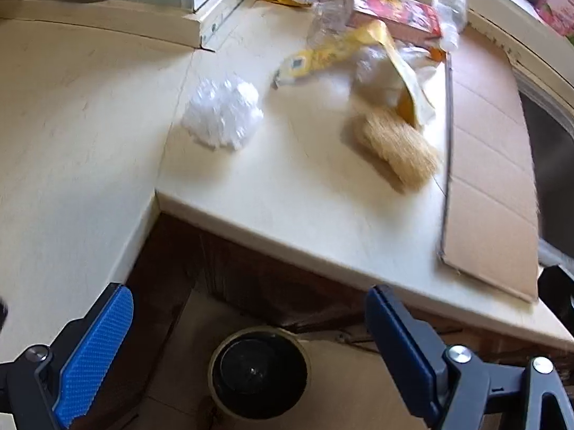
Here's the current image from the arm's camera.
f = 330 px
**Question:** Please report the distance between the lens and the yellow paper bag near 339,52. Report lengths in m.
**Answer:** The depth is 0.354 m.

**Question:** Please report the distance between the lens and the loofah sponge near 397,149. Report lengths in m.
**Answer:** The depth is 0.327 m.

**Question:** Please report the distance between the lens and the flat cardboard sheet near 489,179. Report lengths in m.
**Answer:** The depth is 0.365 m.

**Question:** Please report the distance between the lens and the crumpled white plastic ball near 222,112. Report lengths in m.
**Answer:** The depth is 0.313 m.

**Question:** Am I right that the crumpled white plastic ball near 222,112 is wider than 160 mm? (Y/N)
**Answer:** N

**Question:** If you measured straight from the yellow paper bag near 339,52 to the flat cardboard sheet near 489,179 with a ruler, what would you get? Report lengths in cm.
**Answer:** It's about 26.6 cm.

